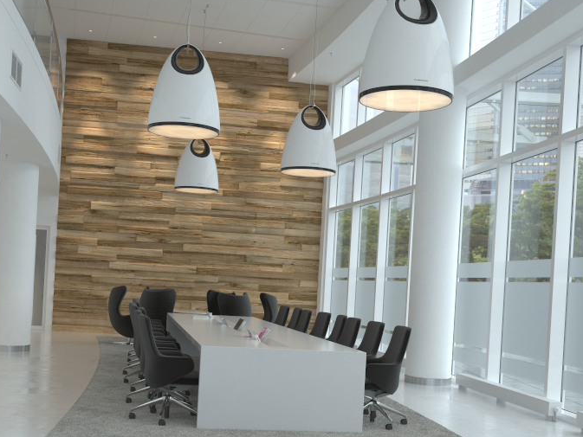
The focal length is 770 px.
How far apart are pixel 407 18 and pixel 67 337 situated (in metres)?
11.1

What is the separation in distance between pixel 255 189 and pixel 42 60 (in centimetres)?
801

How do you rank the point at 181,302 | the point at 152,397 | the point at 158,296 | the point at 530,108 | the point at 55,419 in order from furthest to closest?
the point at 181,302 → the point at 158,296 → the point at 530,108 → the point at 152,397 → the point at 55,419

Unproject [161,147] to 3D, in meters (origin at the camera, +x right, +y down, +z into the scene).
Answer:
(-3.02, -1.64, 17.95)

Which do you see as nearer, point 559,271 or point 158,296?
point 559,271

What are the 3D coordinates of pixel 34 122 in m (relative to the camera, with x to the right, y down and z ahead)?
(-3.34, -1.25, 9.98)

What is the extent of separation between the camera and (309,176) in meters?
12.4

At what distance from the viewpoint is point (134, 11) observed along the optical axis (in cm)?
1587

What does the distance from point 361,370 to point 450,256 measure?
4605mm

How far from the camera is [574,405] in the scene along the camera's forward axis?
27.8ft

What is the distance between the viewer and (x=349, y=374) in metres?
6.87

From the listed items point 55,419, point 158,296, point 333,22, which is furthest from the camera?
point 333,22

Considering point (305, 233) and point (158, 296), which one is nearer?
point (158, 296)

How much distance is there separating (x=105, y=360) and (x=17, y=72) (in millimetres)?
4751

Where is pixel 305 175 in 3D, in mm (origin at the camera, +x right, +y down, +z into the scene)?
(215, -679, 12362)

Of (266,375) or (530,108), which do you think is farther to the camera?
(530,108)

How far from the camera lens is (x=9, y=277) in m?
12.2

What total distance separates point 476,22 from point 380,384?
7.00 meters

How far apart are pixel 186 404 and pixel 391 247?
8.34 m

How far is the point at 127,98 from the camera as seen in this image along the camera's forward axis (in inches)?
705

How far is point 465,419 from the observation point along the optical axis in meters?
8.06

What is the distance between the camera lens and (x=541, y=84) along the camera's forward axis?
996 centimetres

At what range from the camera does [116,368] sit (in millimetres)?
10615
